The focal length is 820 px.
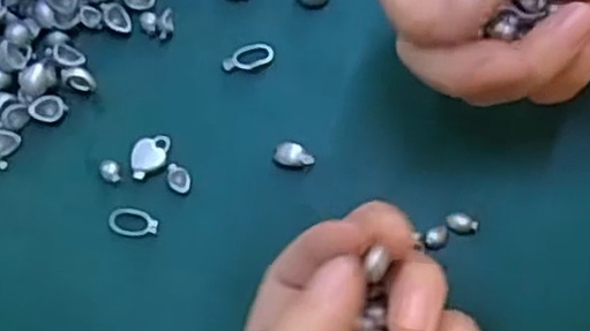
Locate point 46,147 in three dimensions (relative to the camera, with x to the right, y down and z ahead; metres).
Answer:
(-0.094, -0.007, 0.315)

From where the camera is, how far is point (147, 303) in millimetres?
299

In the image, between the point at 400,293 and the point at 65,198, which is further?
the point at 65,198

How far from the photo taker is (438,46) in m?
0.256

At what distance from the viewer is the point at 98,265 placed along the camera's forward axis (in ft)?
0.991

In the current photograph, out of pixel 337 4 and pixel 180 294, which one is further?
pixel 337 4

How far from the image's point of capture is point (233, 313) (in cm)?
30.0

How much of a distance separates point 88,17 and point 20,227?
8.6cm

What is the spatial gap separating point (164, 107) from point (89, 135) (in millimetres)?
30

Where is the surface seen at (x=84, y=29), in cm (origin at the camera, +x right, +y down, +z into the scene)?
(-8.3, -5.4, 32.7)

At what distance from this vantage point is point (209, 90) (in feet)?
1.052

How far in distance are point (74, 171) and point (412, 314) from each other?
0.148 metres

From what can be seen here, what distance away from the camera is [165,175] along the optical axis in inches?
12.19

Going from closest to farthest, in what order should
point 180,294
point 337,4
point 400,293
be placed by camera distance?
point 400,293 → point 180,294 → point 337,4

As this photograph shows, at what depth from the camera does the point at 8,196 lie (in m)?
0.310

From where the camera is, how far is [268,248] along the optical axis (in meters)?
0.304

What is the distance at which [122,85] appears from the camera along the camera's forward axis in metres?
0.322

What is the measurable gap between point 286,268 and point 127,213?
0.083m

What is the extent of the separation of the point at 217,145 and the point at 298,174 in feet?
0.108

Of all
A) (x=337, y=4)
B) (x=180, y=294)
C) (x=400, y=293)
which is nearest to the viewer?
(x=400, y=293)

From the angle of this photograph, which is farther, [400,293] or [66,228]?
[66,228]

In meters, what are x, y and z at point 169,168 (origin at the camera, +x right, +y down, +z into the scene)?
(-0.047, 0.001, 0.310)
